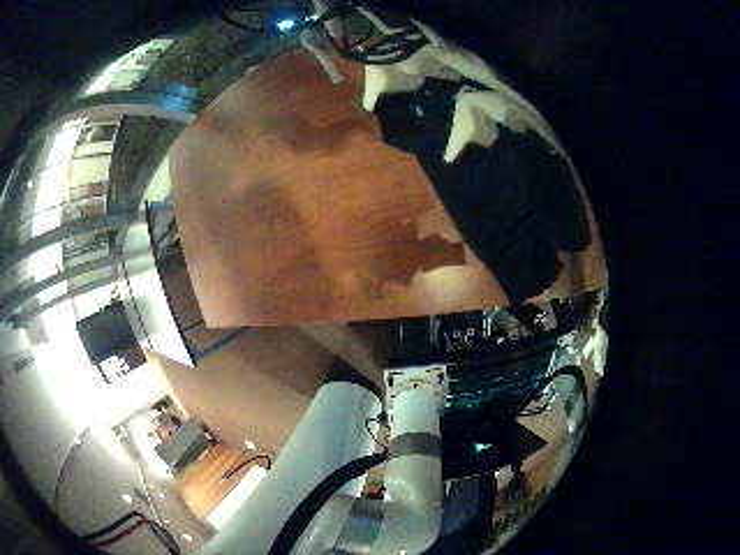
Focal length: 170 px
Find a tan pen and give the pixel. not in view
